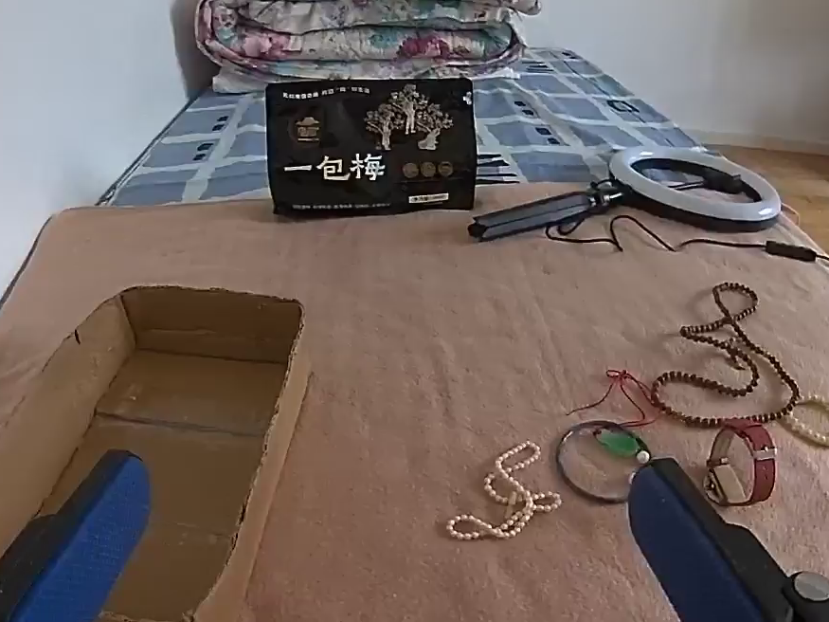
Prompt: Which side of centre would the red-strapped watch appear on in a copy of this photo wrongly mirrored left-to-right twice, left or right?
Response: Right

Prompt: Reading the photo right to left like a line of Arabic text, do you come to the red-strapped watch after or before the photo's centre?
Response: Before

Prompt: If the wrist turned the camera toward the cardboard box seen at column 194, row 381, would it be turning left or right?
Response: Left

